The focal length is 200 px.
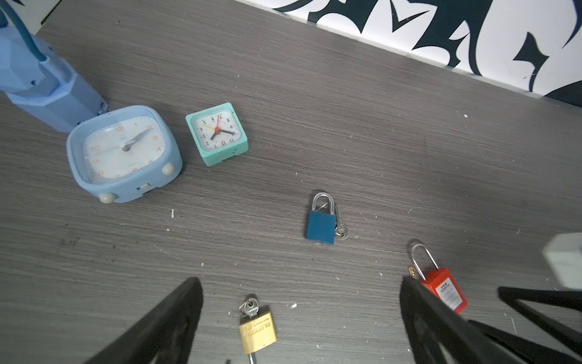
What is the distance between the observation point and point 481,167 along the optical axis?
0.374 meters

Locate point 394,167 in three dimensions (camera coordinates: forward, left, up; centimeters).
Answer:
(33.3, -15.6, 0.9)

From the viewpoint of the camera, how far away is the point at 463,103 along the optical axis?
422 millimetres

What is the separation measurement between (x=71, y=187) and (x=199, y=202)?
0.451 ft

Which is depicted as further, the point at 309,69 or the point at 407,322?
the point at 309,69

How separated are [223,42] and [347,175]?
0.967ft

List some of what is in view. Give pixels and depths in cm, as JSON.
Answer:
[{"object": "blue padlock", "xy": [320, 225], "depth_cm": 26.3}, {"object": "brass padlock", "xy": [257, 331], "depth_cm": 21.7}]

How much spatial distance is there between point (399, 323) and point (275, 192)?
222 millimetres

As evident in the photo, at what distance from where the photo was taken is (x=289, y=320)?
23.4cm

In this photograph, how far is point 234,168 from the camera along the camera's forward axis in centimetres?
27.8

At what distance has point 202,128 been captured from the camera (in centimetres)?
25.6

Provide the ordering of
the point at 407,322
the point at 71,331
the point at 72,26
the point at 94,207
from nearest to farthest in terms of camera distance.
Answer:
the point at 407,322 < the point at 71,331 < the point at 94,207 < the point at 72,26

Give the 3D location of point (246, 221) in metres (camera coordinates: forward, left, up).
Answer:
(0.259, 0.066, -0.057)

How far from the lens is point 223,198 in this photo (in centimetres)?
26.2

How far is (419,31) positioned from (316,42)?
229 millimetres

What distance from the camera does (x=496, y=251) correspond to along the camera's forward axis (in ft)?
1.051

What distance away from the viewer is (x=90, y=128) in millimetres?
219

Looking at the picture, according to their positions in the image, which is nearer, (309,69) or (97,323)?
(97,323)
